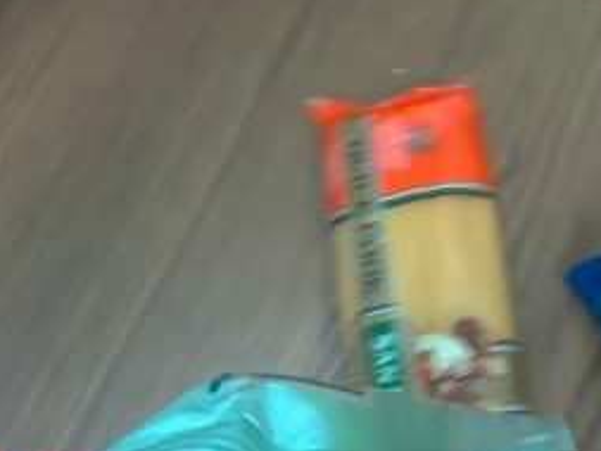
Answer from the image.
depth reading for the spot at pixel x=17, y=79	46.5 centimetres
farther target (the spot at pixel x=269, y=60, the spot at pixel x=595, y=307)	the spot at pixel x=269, y=60
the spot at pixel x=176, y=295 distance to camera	40.6 centimetres
